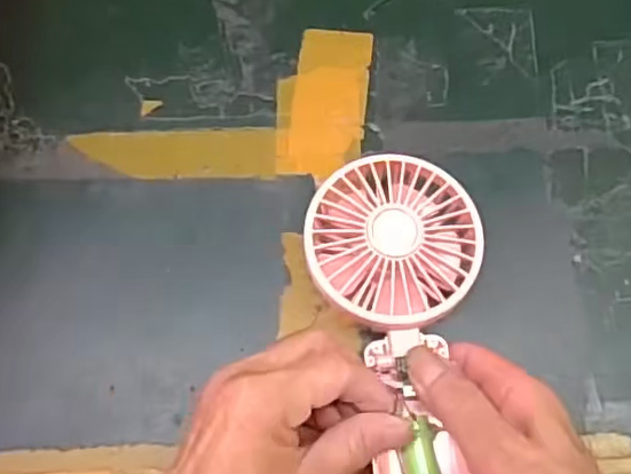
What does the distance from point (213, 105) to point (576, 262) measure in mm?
230

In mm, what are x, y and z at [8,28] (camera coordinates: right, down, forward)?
(-199, -136, 418)

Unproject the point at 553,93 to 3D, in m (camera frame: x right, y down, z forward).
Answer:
(0.146, -0.089, 0.399)

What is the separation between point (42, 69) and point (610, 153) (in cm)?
35.1

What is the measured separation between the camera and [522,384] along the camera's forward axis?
30.4cm

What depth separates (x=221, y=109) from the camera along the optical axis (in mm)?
400

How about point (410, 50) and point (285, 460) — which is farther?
point (410, 50)

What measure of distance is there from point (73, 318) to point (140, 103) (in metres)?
0.131

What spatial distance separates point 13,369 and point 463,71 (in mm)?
306

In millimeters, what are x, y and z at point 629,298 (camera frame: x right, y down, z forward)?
(169, 31, 364)

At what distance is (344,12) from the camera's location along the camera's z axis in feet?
1.363

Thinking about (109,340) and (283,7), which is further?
(283,7)

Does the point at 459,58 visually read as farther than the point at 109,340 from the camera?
Yes

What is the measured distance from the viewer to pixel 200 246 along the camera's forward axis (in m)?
0.380

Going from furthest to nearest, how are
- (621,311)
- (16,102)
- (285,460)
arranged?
(16,102) > (621,311) > (285,460)

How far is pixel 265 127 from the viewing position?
0.396 metres

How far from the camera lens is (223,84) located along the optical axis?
405 millimetres

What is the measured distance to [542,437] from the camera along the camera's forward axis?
0.284 m

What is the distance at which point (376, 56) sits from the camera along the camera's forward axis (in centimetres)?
40.7

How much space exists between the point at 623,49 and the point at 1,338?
0.401 meters

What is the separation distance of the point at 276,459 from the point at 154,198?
0.581 feet

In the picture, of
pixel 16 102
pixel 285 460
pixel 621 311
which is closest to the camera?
pixel 285 460

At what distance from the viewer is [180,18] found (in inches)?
16.42
